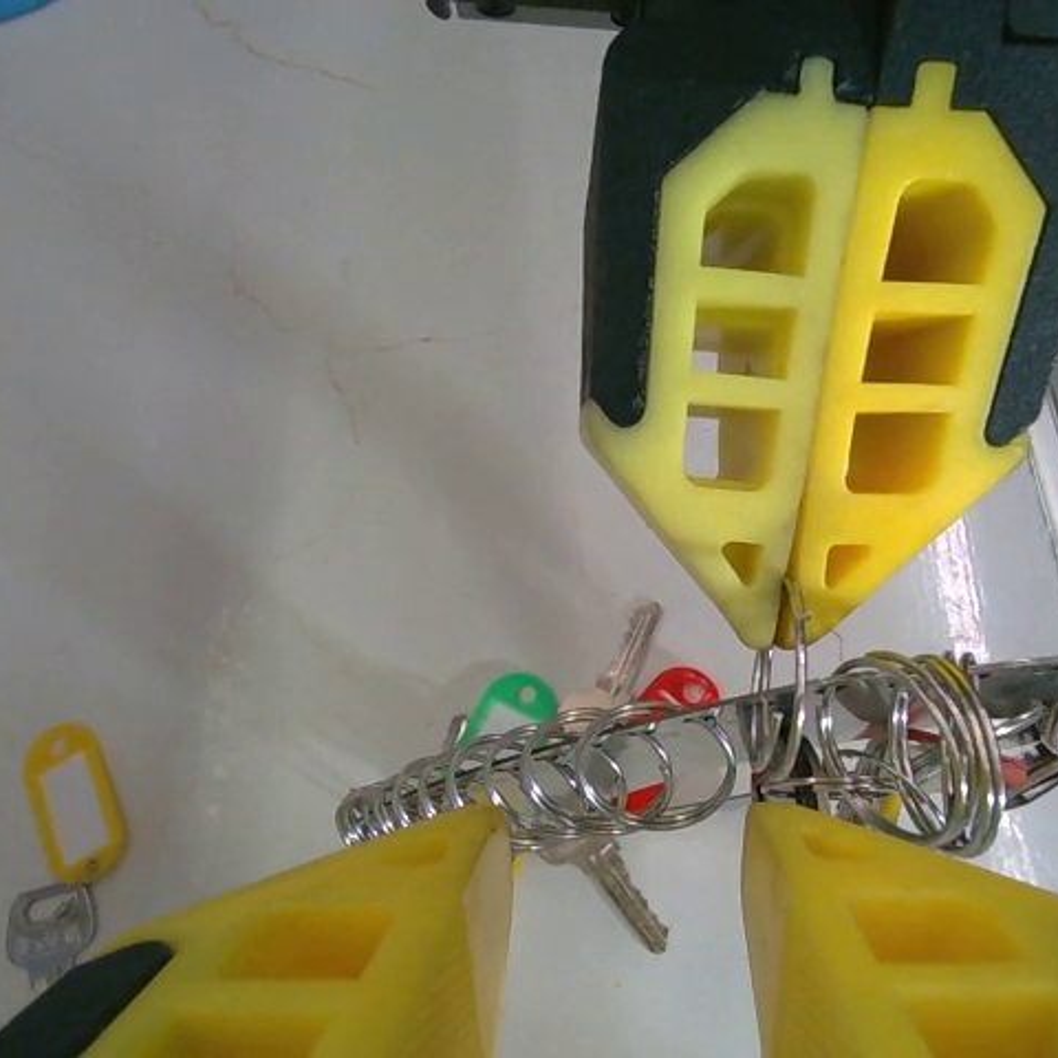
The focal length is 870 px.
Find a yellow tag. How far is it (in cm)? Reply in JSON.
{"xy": [58, 763], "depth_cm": 25.7}
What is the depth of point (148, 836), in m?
0.249
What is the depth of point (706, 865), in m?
0.236
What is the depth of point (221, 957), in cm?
6.4
